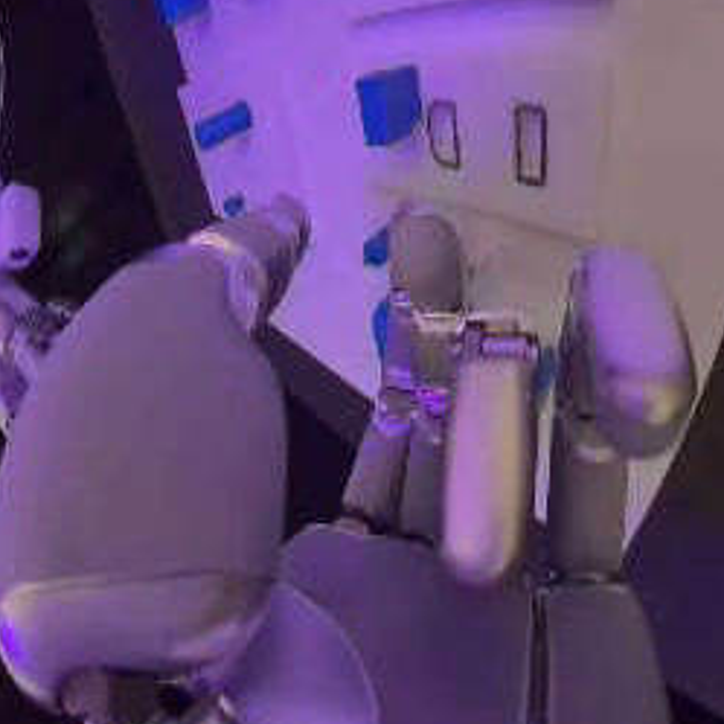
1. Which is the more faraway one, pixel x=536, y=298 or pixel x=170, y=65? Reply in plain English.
Between pixel x=536, y=298 and pixel x=170, y=65, the greater distance from the camera belongs to pixel x=170, y=65.
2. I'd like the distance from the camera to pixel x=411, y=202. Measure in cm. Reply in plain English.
The estimated depth of pixel x=411, y=202 from the camera is 18.0cm.
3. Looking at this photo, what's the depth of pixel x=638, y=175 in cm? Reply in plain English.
Pixel x=638, y=175 has a depth from the camera of 10.6cm.
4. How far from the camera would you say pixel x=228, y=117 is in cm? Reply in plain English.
The distance between the lens and pixel x=228, y=117 is 21.4cm.
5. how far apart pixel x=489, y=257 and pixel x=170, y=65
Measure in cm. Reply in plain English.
Pixel x=489, y=257 and pixel x=170, y=65 are 32.1cm apart.
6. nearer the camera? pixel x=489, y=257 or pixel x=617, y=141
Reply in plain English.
Between pixel x=617, y=141 and pixel x=489, y=257, the nearer to the camera turns out to be pixel x=617, y=141.
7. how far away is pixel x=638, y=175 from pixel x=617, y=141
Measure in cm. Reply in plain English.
The vector from pixel x=617, y=141 to pixel x=638, y=175 has a length of 1.1cm.
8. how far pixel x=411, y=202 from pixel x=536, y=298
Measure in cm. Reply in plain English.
Going straight from pixel x=411, y=202 to pixel x=536, y=298 covers 6.7cm.
